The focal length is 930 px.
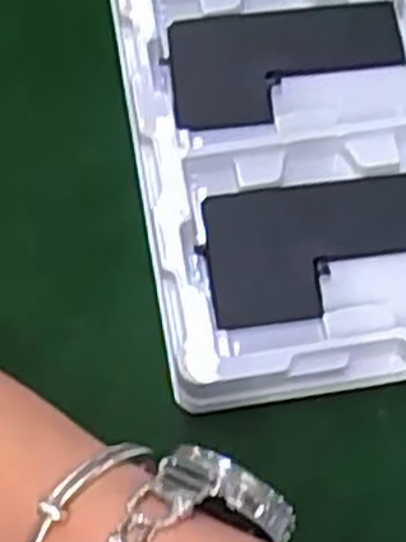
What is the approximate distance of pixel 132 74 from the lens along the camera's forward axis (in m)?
0.421

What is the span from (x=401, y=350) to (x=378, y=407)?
0.027 m

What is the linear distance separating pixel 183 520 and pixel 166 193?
17.6cm

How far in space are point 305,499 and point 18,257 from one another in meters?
0.163

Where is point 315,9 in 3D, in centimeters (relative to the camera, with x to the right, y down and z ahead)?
(5.3, -12.1, 45.1)

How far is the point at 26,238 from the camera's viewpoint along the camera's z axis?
16.24 inches

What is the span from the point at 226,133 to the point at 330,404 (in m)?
0.128

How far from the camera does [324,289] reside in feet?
1.223

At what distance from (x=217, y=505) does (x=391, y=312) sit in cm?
13.5

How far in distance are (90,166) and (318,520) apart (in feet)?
0.629

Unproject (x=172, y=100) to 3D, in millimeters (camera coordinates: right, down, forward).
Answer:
(-13, -73, 419)

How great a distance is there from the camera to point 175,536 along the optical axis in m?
0.246

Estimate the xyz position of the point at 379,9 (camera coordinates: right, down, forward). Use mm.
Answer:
(82, -120, 446)

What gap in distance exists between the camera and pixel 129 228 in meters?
0.412

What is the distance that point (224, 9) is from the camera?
0.455 meters

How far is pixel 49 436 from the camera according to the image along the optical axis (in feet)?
1.024

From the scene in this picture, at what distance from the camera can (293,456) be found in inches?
13.91

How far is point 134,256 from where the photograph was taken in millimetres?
406
